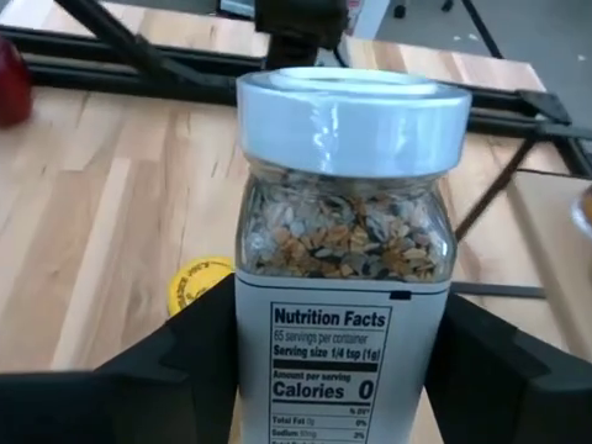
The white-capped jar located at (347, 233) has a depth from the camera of 2.8 inches.
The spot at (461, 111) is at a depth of 2.7 inches.
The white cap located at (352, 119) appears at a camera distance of 2.5 inches.
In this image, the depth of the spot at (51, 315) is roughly 11.9 inches.
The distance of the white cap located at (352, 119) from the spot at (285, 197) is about 0.7 inches.
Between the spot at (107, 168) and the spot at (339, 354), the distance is 14.7 inches.
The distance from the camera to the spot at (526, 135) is 20.7 inches.
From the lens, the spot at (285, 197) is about 2.9 inches away.
